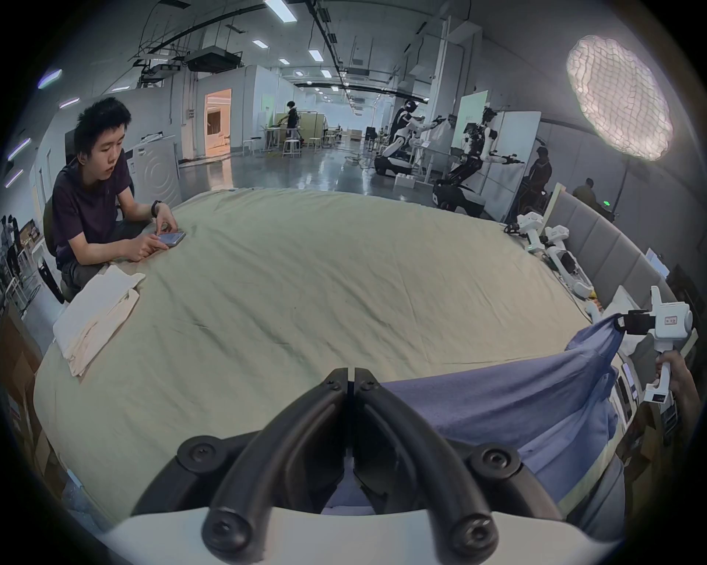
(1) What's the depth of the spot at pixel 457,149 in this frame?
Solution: 252 cm
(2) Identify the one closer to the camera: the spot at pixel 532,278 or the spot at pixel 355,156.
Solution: the spot at pixel 532,278
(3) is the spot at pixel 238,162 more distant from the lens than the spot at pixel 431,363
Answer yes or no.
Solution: yes
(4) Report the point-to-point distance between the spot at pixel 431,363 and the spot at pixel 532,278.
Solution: 58 cm
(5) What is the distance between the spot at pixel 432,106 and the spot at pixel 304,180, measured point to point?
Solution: 432 cm
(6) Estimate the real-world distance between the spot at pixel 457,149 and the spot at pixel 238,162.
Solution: 454 cm
